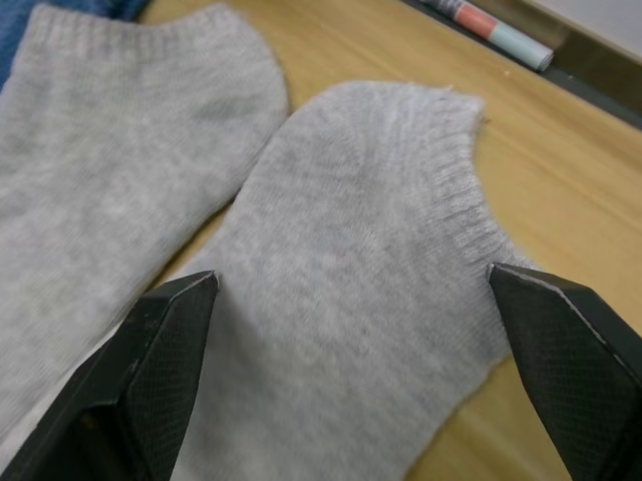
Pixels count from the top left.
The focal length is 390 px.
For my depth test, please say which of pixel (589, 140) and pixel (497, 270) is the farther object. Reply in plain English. Pixel (589, 140).
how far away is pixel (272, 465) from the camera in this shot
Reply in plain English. Looks like 9.5 cm.
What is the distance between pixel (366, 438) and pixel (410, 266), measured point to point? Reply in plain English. Somewhere around 4.6 cm.
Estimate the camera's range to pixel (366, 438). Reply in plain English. Approximately 9.8 cm.
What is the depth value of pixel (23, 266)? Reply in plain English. The camera is 11.4 cm from pixel (23, 266).
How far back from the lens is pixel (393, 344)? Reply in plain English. 10.4 cm, roughly.
